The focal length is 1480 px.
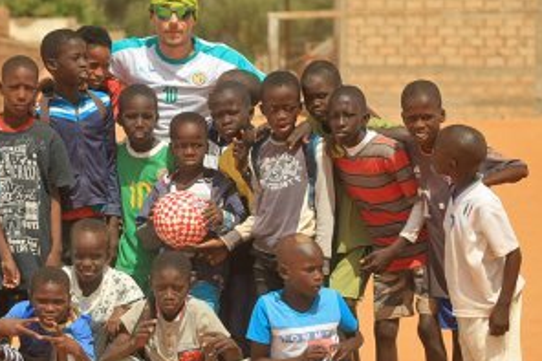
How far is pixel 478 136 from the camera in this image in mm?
6232

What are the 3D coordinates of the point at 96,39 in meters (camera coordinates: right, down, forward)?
(-0.90, -0.73, 7.64)

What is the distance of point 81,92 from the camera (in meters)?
7.28

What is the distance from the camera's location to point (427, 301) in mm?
6692

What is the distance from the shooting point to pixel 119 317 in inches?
263

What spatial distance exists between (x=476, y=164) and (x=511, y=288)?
54 cm

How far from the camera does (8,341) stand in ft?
22.6

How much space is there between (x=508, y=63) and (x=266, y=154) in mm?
22989

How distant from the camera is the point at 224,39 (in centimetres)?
5712

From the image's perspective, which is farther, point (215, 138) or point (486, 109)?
point (486, 109)

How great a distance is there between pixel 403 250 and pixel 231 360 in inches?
36.0

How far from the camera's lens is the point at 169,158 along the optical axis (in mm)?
7167

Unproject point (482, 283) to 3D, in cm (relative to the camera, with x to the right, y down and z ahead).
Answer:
(88, 43, 626)

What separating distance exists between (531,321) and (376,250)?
4042mm

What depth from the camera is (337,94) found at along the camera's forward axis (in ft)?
21.7

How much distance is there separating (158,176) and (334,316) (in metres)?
1.16

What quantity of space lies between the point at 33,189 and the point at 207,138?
0.87 metres

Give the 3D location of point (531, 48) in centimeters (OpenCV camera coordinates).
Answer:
(506, -256, 2929)

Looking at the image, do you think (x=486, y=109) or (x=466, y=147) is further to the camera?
(x=486, y=109)

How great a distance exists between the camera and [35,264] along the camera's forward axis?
6990 millimetres
